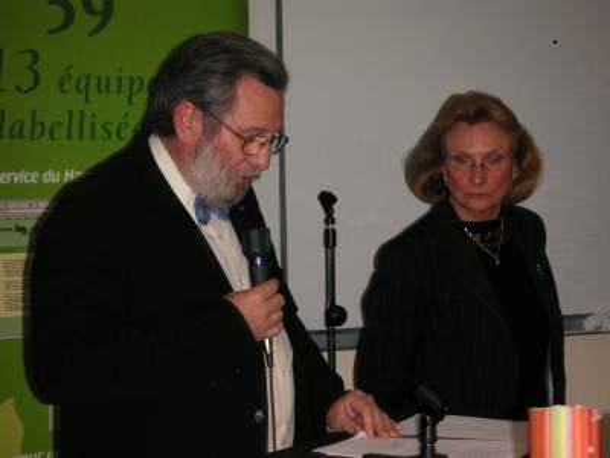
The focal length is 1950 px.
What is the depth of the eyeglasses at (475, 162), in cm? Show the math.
Edge pixels: (447, 162), (508, 159)
Real size: about 12.1 cm
Size in pixels = sqrt((508 - 447)^2 + (162 - 159)^2) = 61 px
Distance = focal length * real size / size in pixels = 1950 * 12.1 / 61 = 386.8 cm
